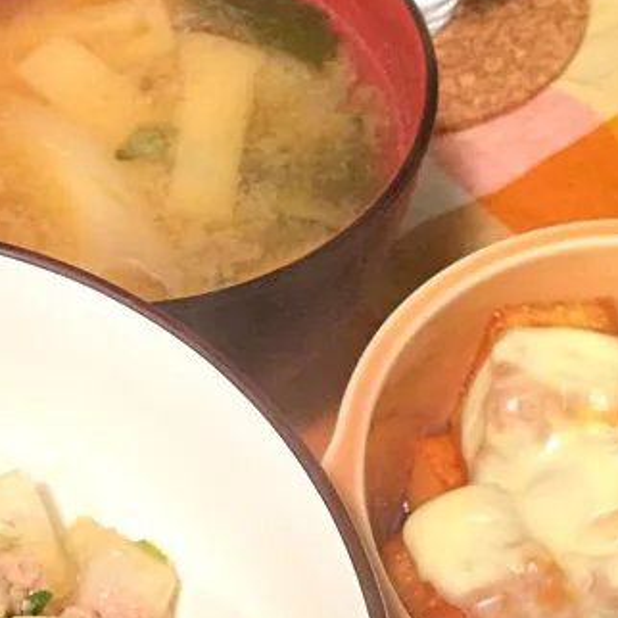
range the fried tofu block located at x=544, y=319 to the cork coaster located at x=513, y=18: 0.134 m.
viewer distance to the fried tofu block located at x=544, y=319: 0.376 m.
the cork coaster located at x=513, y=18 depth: 0.487 m.
